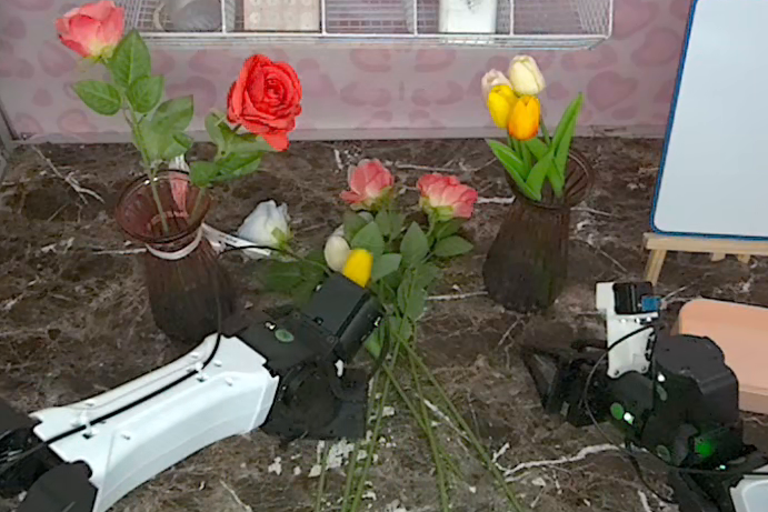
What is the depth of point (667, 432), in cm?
74.4
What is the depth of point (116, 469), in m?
0.483
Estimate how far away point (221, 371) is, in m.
0.593
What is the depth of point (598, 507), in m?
0.885
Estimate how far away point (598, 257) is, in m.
1.093
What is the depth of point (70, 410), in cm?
50.2
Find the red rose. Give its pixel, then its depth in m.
(265, 96), 0.738 m
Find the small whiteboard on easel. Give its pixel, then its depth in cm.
(759, 157), 96.1 cm
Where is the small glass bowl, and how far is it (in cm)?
(187, 13), 94.0 cm
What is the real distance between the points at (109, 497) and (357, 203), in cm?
67.1
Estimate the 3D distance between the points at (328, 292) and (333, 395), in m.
0.107
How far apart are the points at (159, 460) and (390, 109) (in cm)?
79.5
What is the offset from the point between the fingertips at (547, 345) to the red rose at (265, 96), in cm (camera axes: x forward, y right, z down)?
-16.1, -28.7, -24.9
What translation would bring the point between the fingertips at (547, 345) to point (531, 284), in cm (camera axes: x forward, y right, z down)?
9.7, 0.3, -5.7
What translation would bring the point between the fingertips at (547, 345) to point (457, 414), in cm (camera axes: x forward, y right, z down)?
4.9, -9.2, 8.7
